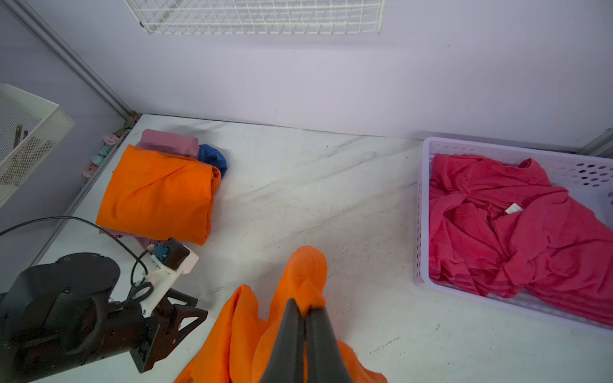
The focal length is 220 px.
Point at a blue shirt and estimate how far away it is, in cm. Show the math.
Position in the image: (214, 157)
Edge pixels: (199, 149), (227, 168)
Size in the image = √((227 − 199)² + (168 − 149)²) = 34 px
Physical size ≈ 8.8 cm
Distance from the camera = focal length × physical size / size in the image = 220 × 8.8 / 34 = 56.9 cm
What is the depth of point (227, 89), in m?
0.520
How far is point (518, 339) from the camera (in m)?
0.327
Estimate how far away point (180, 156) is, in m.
0.491
